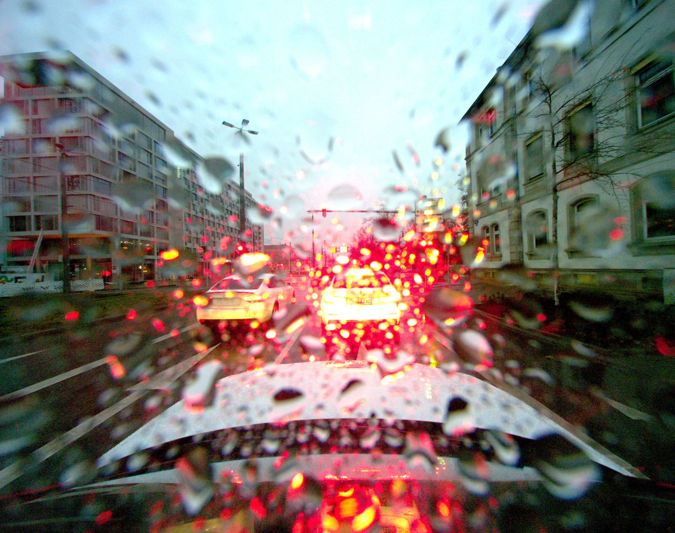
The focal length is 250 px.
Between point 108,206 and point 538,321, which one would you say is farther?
point 108,206

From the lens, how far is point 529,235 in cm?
1323

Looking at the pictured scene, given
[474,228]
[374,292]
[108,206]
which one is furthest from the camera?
[108,206]

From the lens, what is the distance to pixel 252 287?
597 cm

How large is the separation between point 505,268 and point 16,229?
6736 centimetres

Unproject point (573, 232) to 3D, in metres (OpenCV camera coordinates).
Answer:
(9.83, -1.39, 10.75)

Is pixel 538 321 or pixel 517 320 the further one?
pixel 517 320

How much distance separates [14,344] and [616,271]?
17.2m

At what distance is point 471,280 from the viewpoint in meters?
16.1

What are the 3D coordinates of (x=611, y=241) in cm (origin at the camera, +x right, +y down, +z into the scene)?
(974, -85, 913)

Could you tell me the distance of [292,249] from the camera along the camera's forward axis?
49458 millimetres

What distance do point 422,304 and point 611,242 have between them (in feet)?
30.3

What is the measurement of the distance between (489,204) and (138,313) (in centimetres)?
1906

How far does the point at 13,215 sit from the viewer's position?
40661mm

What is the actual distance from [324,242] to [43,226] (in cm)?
5195

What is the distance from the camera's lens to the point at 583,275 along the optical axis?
1061 centimetres

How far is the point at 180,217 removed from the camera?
2350 inches

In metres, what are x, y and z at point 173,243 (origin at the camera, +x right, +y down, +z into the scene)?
(-39.64, -5.04, 59.28)

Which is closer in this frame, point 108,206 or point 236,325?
point 236,325

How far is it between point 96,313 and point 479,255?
68.3ft

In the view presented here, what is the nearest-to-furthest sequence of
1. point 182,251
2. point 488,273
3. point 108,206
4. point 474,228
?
1. point 488,273
2. point 474,228
3. point 108,206
4. point 182,251

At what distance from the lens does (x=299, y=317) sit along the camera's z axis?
5216mm

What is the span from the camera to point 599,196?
31.1 feet
